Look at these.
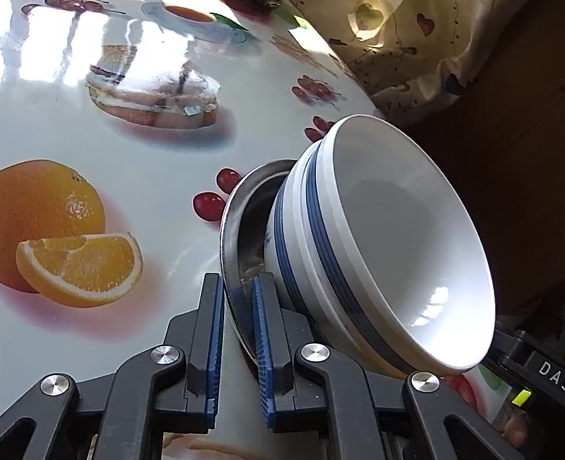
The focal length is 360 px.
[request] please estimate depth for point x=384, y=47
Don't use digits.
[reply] fifty-eight centimetres
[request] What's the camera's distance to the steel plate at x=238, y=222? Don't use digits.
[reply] thirteen centimetres
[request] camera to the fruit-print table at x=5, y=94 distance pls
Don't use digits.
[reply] thirteen centimetres
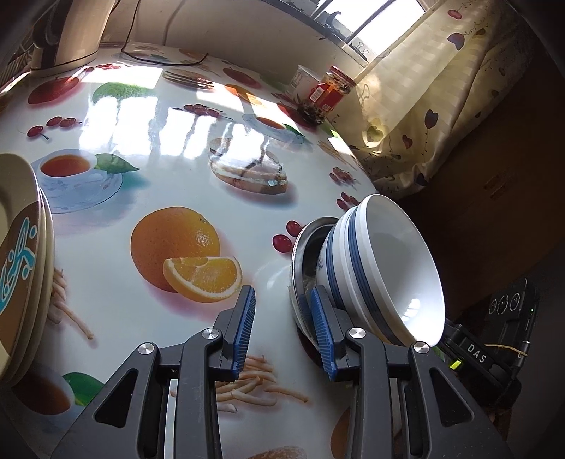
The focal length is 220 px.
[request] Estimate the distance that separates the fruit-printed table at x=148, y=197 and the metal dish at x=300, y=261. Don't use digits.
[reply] twelve centimetres
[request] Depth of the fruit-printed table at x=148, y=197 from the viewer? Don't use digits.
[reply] fourteen centimetres
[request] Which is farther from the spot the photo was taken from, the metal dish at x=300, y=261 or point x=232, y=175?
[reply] point x=232, y=175
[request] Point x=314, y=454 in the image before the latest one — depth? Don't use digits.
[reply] fifteen centimetres
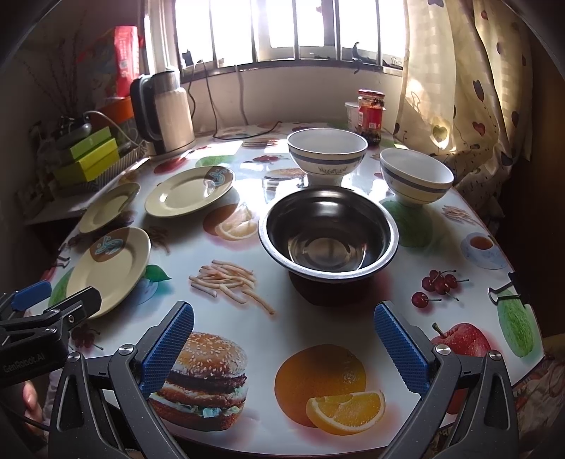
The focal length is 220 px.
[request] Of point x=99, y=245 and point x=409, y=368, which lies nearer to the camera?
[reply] point x=409, y=368
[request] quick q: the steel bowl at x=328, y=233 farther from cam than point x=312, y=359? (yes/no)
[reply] yes
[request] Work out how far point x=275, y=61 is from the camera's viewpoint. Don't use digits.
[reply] fifty-three centimetres
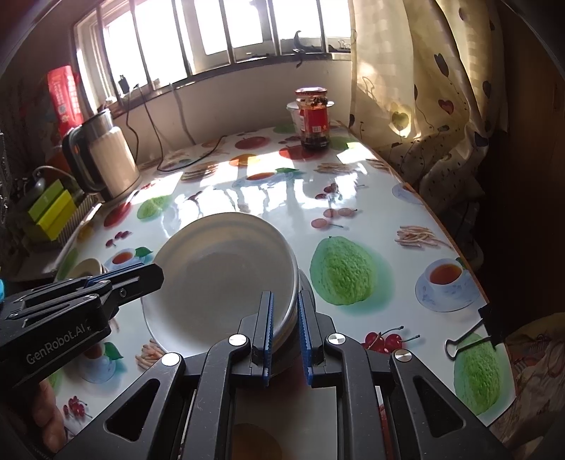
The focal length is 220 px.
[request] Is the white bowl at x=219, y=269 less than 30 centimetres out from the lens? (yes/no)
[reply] yes
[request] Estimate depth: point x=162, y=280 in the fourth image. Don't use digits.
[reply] thirteen centimetres
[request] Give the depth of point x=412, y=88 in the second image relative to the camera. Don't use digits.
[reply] forty centimetres
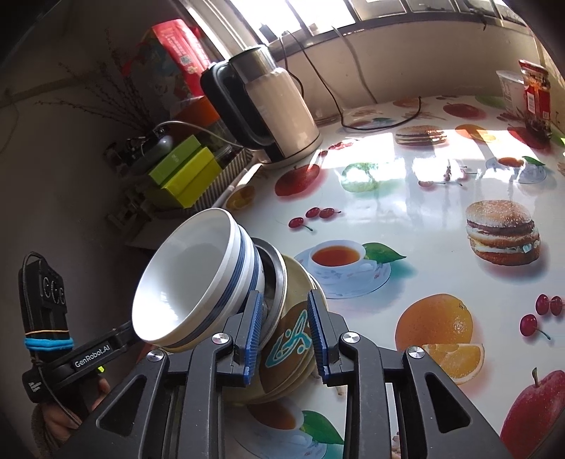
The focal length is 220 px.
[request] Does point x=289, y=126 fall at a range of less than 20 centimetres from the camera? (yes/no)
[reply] no
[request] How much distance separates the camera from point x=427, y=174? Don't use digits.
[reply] twenty-two centimetres
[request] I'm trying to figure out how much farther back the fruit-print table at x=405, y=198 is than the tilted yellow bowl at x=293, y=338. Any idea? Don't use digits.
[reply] seven centimetres
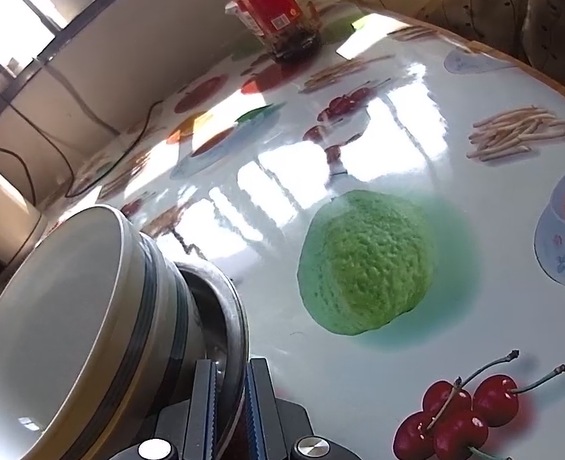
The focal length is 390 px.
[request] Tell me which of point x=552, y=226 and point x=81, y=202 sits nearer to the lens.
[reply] point x=552, y=226
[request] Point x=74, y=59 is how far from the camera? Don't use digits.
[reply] fifty-nine centimetres
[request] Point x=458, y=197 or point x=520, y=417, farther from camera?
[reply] point x=458, y=197
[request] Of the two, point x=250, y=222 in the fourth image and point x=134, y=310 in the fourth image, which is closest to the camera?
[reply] point x=250, y=222 in the fourth image
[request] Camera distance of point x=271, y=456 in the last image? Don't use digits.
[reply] seven centimetres
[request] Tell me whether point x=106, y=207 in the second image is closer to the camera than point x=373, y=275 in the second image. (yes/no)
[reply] no
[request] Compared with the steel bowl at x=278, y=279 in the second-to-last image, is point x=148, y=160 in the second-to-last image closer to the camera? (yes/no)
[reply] no
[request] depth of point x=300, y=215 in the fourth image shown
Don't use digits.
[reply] thirty centimetres
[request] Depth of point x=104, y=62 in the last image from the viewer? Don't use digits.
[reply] sixty-one centimetres
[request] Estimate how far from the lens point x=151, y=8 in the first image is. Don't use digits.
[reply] twenty-five centimetres
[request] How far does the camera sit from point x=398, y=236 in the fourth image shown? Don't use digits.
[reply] twenty-five centimetres
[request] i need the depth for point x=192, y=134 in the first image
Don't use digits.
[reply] twenty centimetres
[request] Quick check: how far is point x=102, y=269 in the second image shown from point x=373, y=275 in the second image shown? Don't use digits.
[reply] fifteen centimetres
